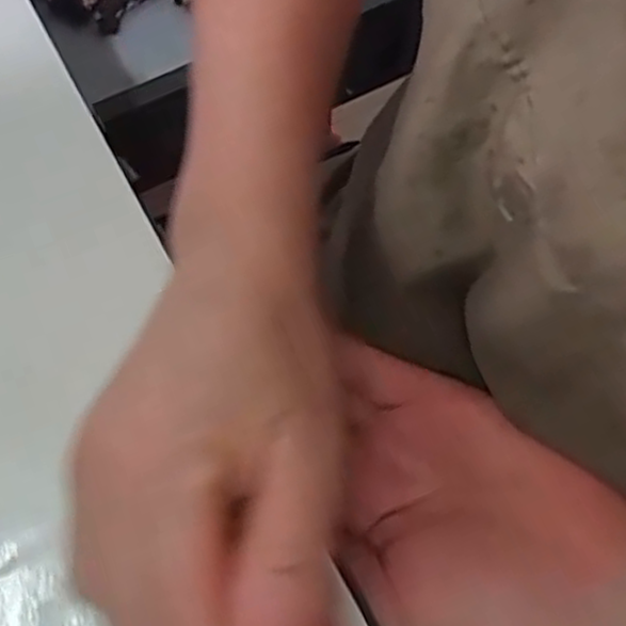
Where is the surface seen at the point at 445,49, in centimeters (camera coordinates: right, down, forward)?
(3.6, -7.2, 21.3)

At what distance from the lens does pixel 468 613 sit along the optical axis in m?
0.26

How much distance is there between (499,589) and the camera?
0.848 feet

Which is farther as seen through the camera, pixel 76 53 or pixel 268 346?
pixel 76 53

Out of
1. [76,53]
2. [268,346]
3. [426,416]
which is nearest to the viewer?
[268,346]

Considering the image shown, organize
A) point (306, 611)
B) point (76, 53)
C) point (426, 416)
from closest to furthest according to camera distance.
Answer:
1. point (306, 611)
2. point (426, 416)
3. point (76, 53)

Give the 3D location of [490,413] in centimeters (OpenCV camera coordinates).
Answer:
(5.5, 2.9, 27.8)

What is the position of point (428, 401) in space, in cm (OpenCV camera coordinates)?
(3.6, 2.7, 28.4)

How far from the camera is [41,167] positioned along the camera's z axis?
1.025 feet

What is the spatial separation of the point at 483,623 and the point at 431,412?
2.40 inches

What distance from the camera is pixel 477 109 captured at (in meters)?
0.22

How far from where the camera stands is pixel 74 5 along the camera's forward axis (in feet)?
2.34

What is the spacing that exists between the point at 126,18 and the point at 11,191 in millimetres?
476

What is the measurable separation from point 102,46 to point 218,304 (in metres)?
0.58

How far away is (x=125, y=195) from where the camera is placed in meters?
0.30

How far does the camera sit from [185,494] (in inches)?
7.47

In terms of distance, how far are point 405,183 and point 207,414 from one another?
0.10 metres

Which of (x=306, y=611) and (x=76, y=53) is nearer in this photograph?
(x=306, y=611)

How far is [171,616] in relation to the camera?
189 mm

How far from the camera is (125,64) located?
70.9 centimetres

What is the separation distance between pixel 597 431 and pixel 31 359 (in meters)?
0.19
